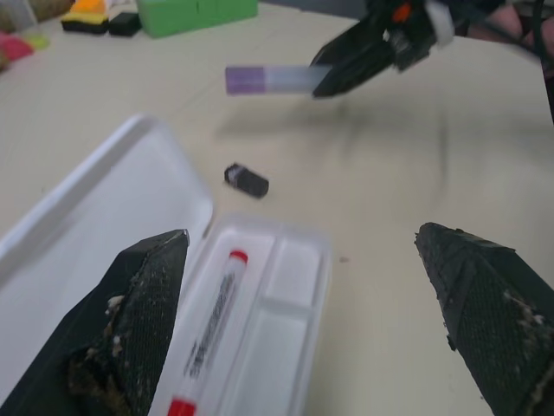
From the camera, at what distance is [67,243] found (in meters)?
0.163

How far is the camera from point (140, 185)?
0.673 feet

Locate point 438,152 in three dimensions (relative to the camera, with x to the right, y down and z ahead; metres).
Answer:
(0.157, -0.056, 0.336)

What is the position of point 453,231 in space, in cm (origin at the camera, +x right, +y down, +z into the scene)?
(4.6, 0.6, 9.0)

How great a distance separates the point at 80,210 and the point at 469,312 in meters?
0.170

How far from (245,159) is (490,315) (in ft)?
0.891

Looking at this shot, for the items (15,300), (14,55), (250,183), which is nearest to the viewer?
(15,300)

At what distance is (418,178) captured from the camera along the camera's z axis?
31.0 cm

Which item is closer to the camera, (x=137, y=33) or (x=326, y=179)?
(x=326, y=179)

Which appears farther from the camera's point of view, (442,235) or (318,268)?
(318,268)

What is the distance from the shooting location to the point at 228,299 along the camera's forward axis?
22.0 centimetres

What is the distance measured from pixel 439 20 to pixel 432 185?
0.131 metres

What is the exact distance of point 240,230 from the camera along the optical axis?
0.262 m

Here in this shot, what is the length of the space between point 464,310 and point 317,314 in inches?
5.90

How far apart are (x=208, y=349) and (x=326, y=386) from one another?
0.229ft

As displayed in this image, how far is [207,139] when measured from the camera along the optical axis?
346 mm

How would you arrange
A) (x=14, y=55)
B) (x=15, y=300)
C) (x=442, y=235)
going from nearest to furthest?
(x=442, y=235)
(x=15, y=300)
(x=14, y=55)

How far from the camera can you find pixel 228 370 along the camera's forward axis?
0.196 metres

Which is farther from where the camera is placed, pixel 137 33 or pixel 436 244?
pixel 137 33

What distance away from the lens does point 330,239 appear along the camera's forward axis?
10.28 inches

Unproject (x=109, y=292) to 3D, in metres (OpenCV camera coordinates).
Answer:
(-0.032, 0.016, 0.066)

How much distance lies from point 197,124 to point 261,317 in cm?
22.9

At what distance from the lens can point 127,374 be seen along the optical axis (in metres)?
0.062
